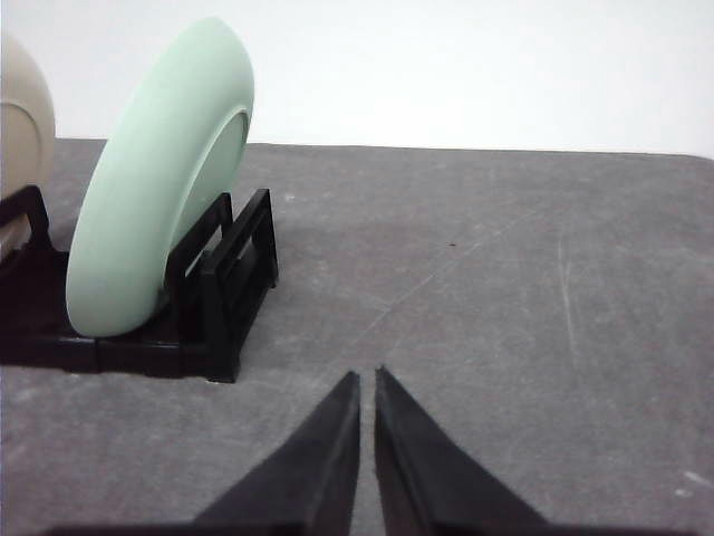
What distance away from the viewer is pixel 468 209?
524 millimetres

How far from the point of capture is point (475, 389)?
30.0cm

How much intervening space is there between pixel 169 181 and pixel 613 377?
0.27 metres

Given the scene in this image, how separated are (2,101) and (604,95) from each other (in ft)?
2.12

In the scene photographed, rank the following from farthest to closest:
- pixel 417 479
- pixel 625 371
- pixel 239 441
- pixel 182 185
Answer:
pixel 625 371
pixel 239 441
pixel 182 185
pixel 417 479

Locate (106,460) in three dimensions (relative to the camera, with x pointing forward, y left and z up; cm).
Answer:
(25.4, 13.0, -9.7)

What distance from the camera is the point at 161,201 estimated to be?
0.762 ft

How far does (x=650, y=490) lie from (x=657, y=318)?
6.16 inches

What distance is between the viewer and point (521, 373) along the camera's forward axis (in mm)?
311

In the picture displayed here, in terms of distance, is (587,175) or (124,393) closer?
(124,393)

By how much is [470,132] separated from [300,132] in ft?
0.77

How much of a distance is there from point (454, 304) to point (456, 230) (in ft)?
0.40

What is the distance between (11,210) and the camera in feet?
1.14

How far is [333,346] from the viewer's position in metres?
0.33

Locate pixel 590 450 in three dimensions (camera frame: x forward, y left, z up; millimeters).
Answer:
(262, -116, -95)

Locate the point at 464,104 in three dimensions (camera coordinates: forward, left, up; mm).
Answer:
(672, -130, 216)

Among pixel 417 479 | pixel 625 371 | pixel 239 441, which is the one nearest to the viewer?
pixel 417 479

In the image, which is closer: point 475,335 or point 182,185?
point 182,185

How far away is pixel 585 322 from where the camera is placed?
357mm

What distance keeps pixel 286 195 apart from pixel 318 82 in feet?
0.68

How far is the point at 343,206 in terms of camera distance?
526 mm

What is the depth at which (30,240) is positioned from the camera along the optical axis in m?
0.38

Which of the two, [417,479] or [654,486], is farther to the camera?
[654,486]
